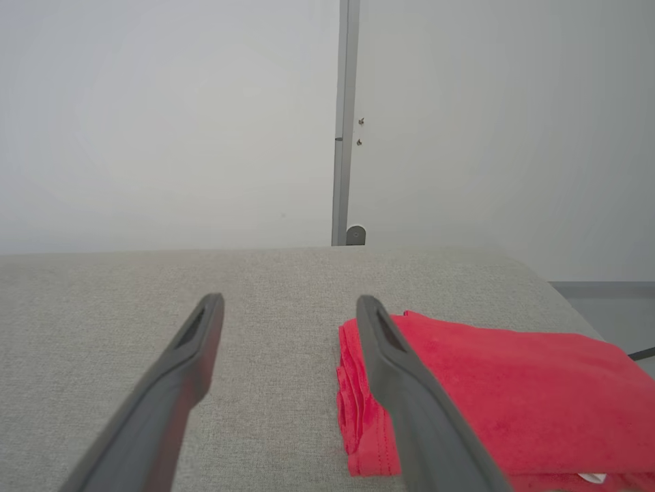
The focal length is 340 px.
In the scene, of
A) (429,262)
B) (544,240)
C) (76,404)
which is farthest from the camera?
(544,240)

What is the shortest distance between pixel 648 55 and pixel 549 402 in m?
0.753

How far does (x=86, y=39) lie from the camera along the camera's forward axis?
0.479 metres

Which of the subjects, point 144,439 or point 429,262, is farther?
point 429,262

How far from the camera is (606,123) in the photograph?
70.6 centimetres

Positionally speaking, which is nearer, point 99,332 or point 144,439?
point 144,439

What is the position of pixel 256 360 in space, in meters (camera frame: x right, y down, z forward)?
(-0.063, 0.101, 0.290)

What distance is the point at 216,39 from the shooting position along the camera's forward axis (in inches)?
19.97

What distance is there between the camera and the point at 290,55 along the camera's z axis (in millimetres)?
533

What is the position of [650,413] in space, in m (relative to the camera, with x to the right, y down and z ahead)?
(0.212, 0.110, 0.234)

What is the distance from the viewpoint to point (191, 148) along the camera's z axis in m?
0.589

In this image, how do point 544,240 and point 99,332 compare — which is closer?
point 99,332

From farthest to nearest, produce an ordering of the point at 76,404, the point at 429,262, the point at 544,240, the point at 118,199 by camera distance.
the point at 544,240 > the point at 118,199 > the point at 429,262 > the point at 76,404

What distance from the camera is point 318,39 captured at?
1.727 ft

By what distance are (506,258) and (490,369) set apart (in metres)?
0.268

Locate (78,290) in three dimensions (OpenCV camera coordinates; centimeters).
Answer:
(-28.8, 5.3, 35.5)

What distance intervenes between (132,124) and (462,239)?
731 millimetres

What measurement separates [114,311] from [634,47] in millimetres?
940

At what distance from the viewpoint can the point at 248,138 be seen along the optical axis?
593mm

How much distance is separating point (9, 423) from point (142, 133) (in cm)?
48.9

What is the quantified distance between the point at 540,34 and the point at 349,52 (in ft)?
1.119

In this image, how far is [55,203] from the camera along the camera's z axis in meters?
0.608

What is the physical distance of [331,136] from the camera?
60.9cm
